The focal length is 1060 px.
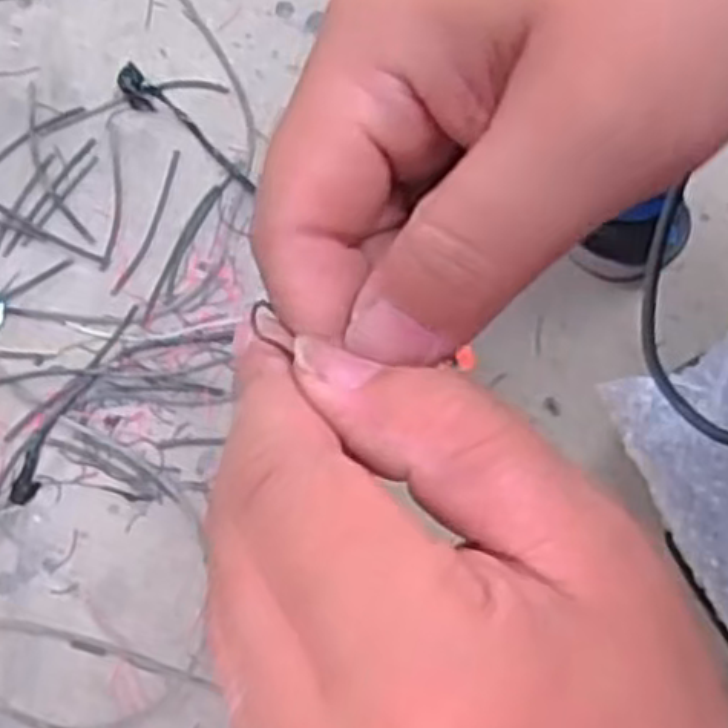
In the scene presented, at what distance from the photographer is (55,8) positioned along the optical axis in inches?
31.17

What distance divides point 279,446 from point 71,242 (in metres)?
0.644

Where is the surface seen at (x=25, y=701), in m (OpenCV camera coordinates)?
(-0.232, 0.229, 0.734)

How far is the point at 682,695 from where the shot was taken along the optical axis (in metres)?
0.173

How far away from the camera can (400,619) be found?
0.155m

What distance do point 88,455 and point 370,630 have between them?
0.633 metres

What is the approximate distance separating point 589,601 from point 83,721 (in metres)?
0.641

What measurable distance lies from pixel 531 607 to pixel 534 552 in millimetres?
13

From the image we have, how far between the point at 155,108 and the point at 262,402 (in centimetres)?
64.8

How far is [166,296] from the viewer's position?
2.535ft

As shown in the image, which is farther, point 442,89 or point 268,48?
point 268,48

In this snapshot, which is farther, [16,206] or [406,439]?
[16,206]

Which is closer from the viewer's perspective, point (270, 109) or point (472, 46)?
point (472, 46)

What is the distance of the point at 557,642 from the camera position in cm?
16.3

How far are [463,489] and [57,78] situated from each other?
2.292 ft

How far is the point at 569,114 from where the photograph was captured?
0.561ft

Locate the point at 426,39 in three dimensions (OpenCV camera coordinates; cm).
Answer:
(1.1, -5.5, 17.7)

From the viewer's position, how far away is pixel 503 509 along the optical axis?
6.98 inches

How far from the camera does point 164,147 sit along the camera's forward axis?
30.80 inches

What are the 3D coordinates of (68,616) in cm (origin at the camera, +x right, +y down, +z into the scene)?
(-20.6, 17.5, 74.3)

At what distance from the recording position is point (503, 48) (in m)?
0.176
